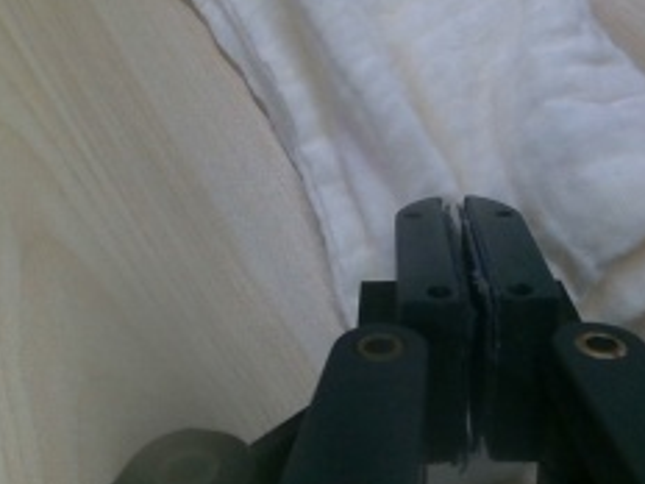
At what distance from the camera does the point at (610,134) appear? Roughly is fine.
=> 9 cm
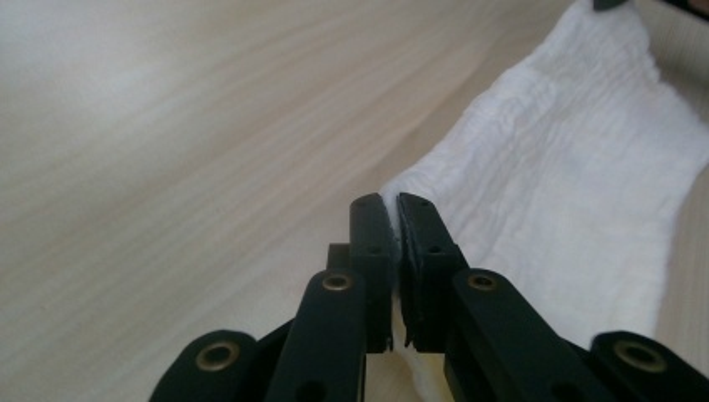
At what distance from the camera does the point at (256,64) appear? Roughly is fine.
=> 22 cm
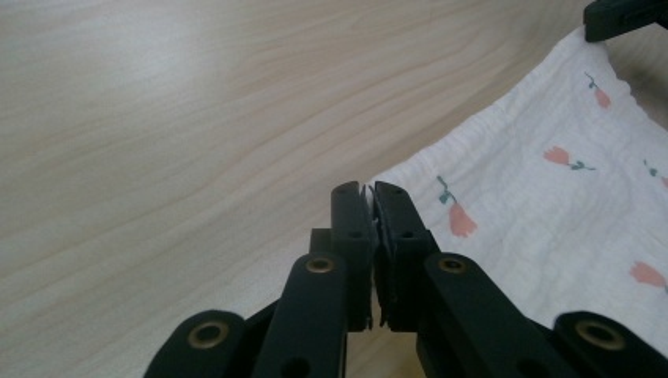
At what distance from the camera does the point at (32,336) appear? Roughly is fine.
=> 10 cm
